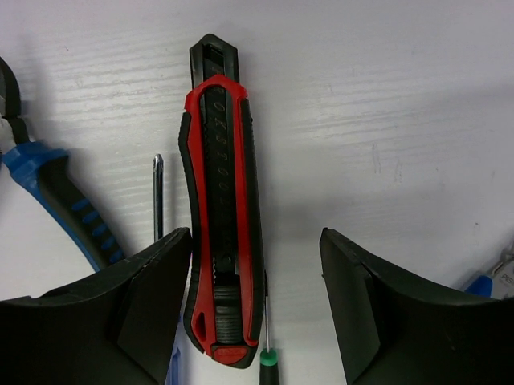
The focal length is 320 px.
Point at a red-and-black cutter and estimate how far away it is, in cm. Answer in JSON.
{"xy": [223, 310], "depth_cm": 15.1}
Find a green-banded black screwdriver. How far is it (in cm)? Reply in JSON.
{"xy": [267, 361], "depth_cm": 17.0}
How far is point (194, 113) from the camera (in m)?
0.13
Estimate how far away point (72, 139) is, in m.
0.15
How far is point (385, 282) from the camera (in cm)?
8.0
